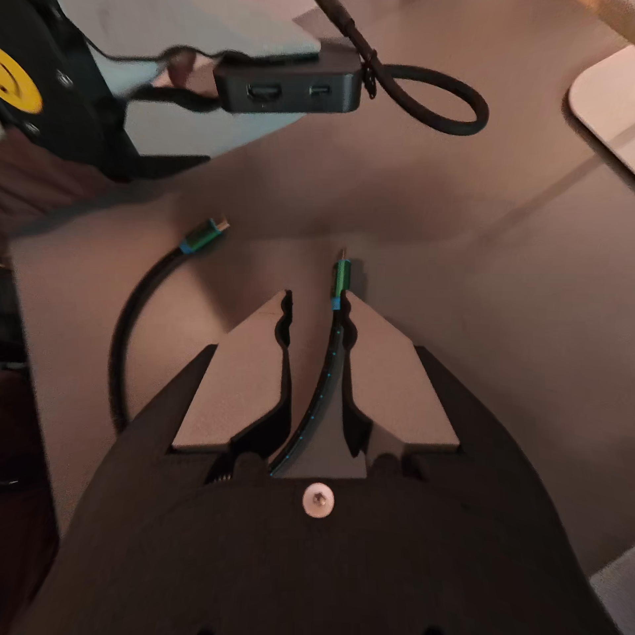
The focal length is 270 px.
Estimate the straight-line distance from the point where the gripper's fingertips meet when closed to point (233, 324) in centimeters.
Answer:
7.9

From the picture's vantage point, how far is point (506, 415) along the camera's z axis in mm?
159

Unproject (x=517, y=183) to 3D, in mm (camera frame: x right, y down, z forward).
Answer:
(140, -93, 186)

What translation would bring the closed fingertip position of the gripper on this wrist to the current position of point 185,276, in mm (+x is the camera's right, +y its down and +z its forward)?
(-105, -19, 60)

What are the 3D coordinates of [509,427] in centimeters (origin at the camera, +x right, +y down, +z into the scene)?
(11.4, 6.5, 15.8)

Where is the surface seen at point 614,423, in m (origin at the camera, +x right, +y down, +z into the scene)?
(0.167, 0.060, 0.150)

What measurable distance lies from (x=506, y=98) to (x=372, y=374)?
0.250 m

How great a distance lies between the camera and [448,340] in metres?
0.173

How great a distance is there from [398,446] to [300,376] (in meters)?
0.124

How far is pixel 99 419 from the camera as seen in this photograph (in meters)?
0.200

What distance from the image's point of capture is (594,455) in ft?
0.488

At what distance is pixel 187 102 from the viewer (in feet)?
0.425

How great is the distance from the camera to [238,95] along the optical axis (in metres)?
0.109

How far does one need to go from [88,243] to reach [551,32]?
0.413m

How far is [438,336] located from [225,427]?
149 mm

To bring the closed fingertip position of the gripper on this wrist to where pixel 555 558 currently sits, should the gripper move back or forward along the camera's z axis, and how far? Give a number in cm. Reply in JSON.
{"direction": "back", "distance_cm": 10.7}

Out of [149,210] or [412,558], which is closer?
[412,558]

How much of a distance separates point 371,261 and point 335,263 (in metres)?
0.029

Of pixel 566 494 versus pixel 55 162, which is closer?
pixel 566 494

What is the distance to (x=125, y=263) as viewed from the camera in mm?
225

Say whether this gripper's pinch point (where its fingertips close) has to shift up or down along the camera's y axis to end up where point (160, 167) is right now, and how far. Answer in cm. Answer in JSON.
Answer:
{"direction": "up", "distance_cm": 7.3}

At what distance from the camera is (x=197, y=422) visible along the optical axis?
0.223 ft

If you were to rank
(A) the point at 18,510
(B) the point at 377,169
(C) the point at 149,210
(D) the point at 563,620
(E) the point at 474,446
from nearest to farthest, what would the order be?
(D) the point at 563,620, (E) the point at 474,446, (B) the point at 377,169, (C) the point at 149,210, (A) the point at 18,510

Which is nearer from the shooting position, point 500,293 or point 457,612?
point 457,612

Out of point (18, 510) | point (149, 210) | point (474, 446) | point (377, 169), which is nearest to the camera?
point (474, 446)

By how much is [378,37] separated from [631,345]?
300mm

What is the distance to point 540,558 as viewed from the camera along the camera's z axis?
0.046 meters
